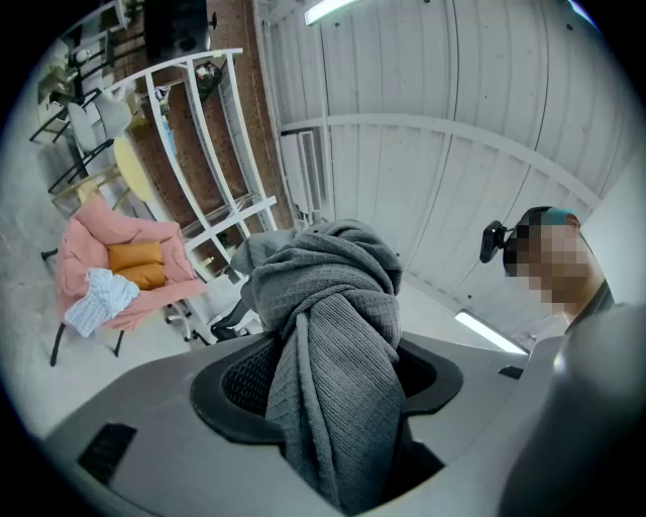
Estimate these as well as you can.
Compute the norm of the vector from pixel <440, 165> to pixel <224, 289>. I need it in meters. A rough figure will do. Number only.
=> 3.2
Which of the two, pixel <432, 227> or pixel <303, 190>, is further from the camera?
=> pixel <303, 190>
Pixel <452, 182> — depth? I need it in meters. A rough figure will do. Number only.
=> 1.2
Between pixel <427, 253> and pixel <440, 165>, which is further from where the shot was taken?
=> pixel <427, 253>
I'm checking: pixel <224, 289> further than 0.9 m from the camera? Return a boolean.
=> True
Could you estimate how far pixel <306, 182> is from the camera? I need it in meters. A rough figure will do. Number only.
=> 2.5
